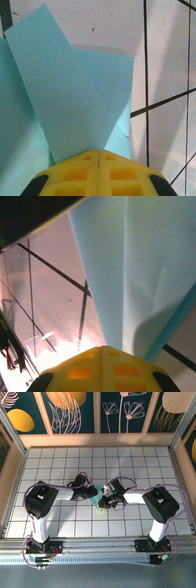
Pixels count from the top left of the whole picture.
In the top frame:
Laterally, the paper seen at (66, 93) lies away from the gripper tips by 1.4 centimeters left.
